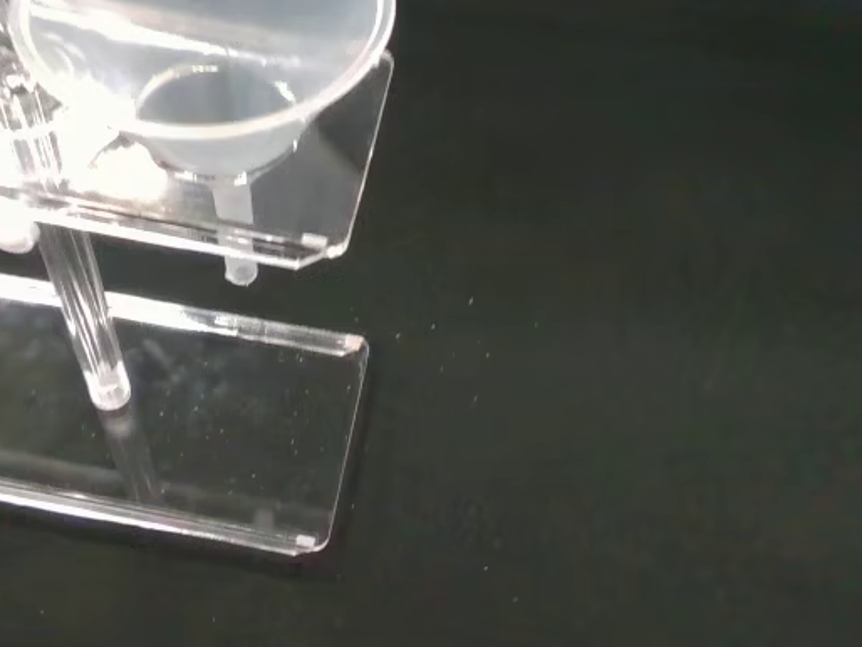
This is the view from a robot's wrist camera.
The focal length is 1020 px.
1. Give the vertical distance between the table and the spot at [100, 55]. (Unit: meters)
0.190 m
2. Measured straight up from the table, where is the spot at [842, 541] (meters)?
0.000 m
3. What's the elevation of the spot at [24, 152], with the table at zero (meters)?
0.176 m
